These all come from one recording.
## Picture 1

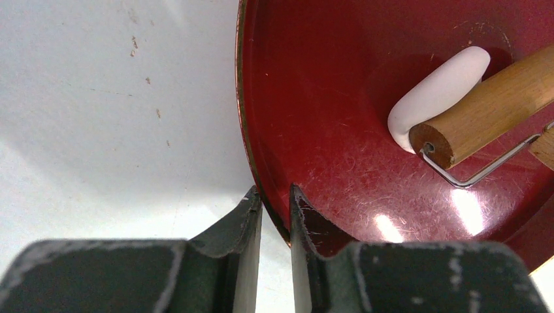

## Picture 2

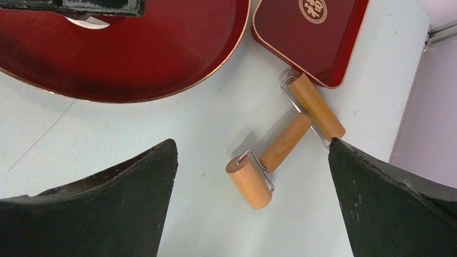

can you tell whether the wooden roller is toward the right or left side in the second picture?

Right.

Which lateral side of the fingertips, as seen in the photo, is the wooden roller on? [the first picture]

Right.

